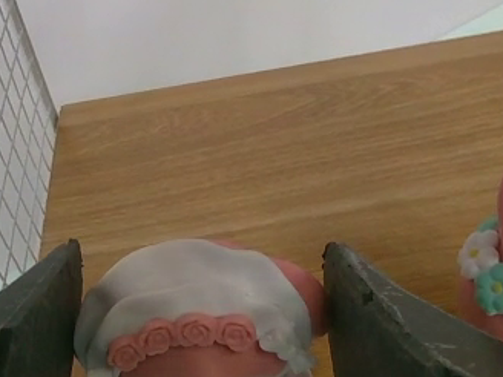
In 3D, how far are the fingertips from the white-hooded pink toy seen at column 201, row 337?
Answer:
Roughly 1.4 inches.
